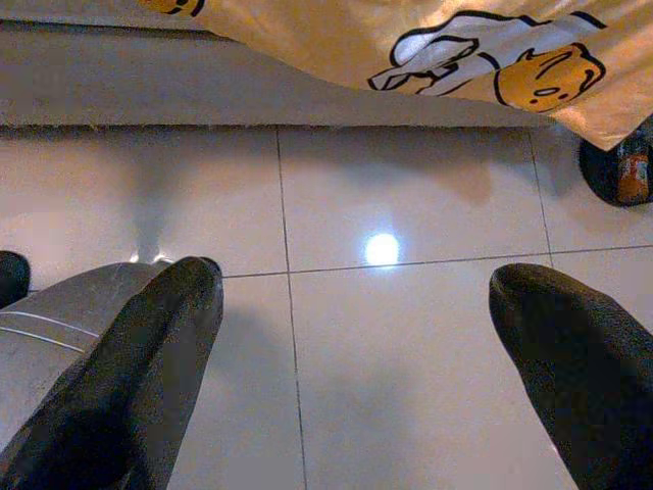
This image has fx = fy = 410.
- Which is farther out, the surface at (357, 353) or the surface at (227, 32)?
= surface at (357, 353)
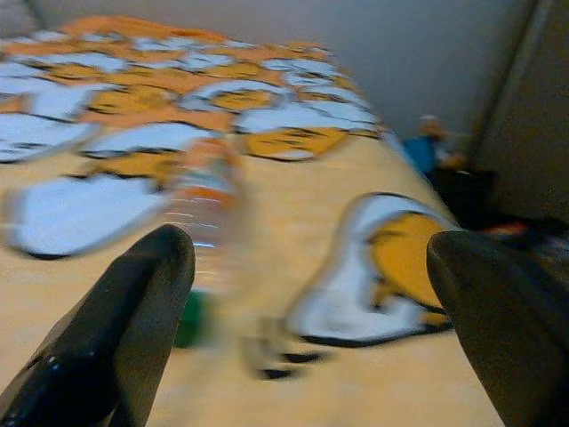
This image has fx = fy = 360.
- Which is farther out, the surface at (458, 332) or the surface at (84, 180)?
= surface at (84, 180)
